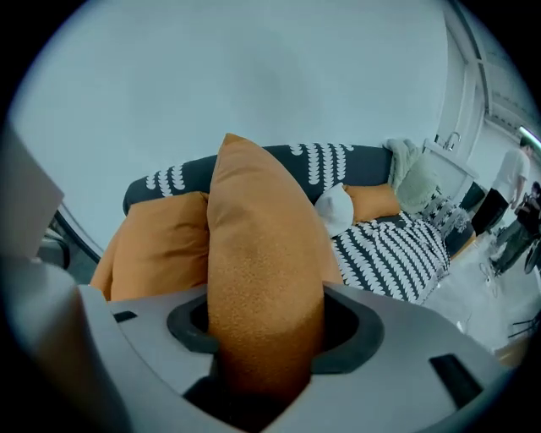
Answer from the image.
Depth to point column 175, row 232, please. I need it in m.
0.327
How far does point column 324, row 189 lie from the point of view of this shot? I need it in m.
0.525
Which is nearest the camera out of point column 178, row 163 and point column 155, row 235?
point column 155, row 235
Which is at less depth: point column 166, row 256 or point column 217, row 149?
point column 166, row 256
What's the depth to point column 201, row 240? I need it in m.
0.357
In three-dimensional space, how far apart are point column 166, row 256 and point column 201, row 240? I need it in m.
0.111
